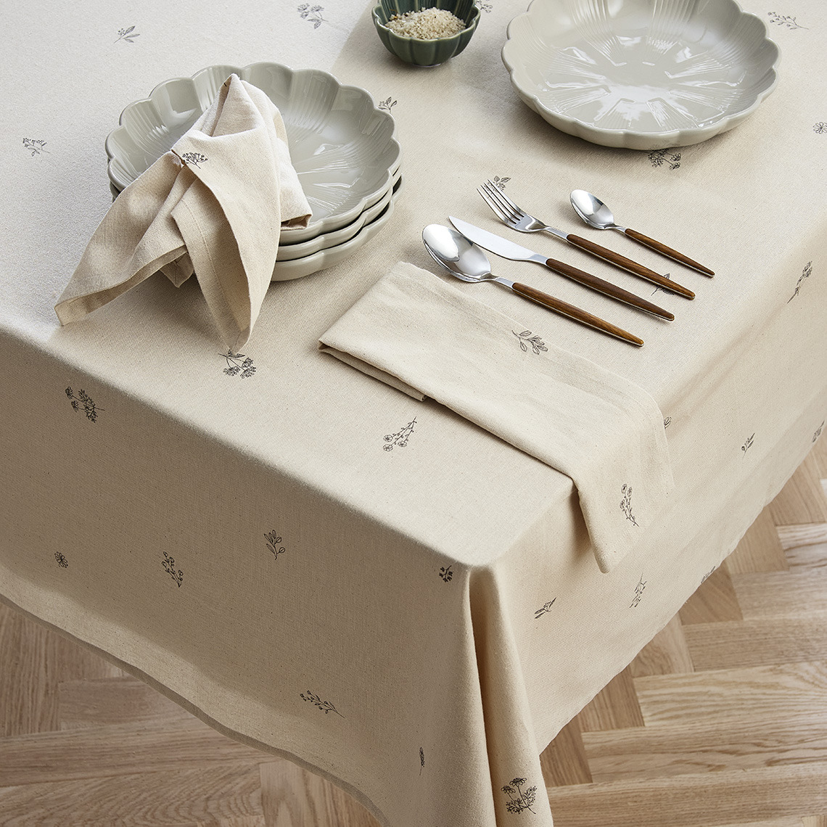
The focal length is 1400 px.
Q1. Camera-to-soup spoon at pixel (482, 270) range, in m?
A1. 1.047

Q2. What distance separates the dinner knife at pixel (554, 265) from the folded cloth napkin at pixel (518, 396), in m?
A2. 0.134

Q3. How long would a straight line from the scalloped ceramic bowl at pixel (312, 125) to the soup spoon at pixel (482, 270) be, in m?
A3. 0.210

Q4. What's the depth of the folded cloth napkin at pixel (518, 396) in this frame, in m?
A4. 0.972

